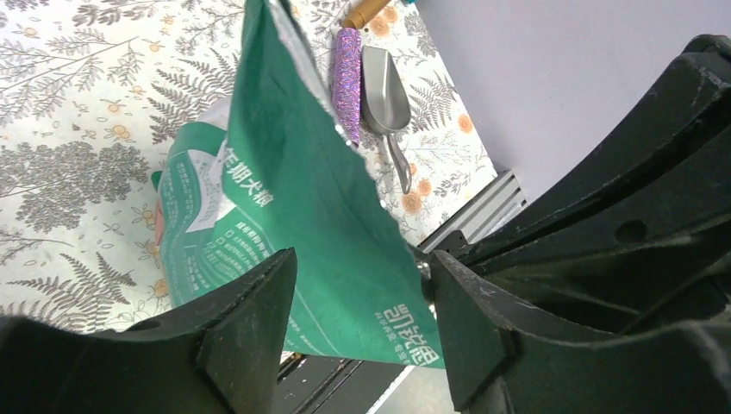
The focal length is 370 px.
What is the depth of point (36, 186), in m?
0.353
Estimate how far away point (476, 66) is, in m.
0.705
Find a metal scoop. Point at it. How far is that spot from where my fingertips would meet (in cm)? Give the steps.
Where the fingertips would meet: at (361, 257), depth ≈ 14.9 cm
Metal scoop: at (384, 103), depth ≈ 57.7 cm
Ahead = object depth − fingertip depth = 57.7 − 14.9 = 42.8 cm
Right of the fingertips ≈ 2.9 cm
Down from the fingertips ≈ -18.6 cm
Straight-line distance = √(ahead² + right² + down²) = √(42.8² + 2.9² + (-18.6)²) = 46.8 cm
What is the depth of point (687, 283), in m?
0.119
